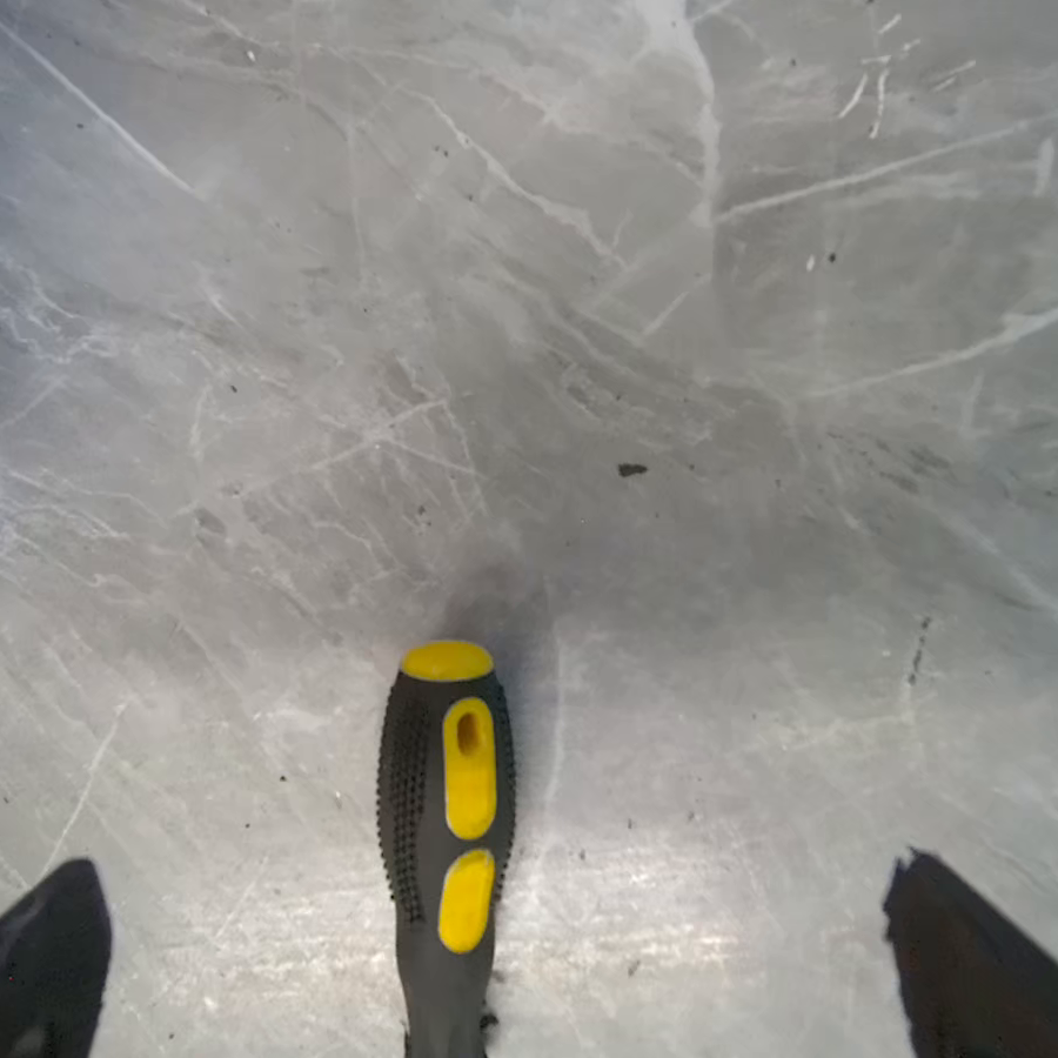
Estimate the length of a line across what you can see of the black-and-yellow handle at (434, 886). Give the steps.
Actual size ≈ 2.0 cm
Opposite edges: (390, 886), (500, 886)
Apparent size = 500 - 390 = 110 px
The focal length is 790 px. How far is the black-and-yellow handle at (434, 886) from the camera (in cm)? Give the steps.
Distance = focal length * actual size / apparent size = 790 * 2.0 / 110 = 14.4 cm
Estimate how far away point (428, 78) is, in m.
0.17
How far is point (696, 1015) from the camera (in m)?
0.16
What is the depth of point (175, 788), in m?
0.17
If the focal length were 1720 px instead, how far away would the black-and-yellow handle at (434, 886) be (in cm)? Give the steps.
Distance = focal length * actual size / apparent size = 1720 * 2.0 / 110 = 31.3 cm
